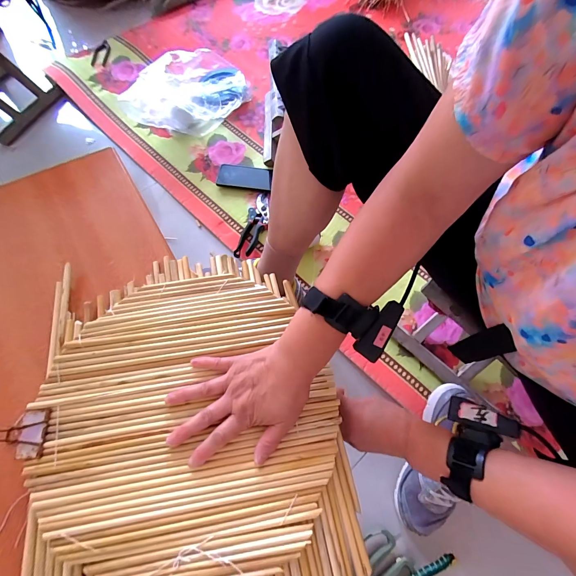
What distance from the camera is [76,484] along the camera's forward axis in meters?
0.32

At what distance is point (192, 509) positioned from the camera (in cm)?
31.8

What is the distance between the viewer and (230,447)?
348mm

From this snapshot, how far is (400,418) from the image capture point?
40.2cm

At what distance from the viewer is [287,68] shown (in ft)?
1.11

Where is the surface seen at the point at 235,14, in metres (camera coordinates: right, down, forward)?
(-0.188, -0.976, 1.085)

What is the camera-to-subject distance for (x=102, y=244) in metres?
0.47

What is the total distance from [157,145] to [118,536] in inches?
33.62

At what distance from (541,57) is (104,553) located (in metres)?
0.52

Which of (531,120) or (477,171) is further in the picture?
(477,171)

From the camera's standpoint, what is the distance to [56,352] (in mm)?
374

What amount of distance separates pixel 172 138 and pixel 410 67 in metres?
0.70

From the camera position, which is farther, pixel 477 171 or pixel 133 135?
pixel 133 135

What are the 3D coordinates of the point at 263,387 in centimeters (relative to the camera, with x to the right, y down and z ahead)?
(-2.7, 11.1, 34.0)

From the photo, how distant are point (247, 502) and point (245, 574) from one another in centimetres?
5.7

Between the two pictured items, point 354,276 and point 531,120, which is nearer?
point 531,120

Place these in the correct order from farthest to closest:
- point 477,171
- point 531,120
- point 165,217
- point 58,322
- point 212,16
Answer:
point 212,16 → point 165,217 → point 58,322 → point 477,171 → point 531,120

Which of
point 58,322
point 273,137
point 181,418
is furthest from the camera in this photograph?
point 273,137

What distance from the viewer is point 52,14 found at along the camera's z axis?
107.2 cm

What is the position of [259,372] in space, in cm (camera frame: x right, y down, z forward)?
(-3.2, 9.7, 34.8)

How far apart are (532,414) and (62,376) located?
31.90 inches

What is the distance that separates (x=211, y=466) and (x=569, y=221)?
38.6cm

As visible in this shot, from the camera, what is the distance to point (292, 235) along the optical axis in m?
0.50
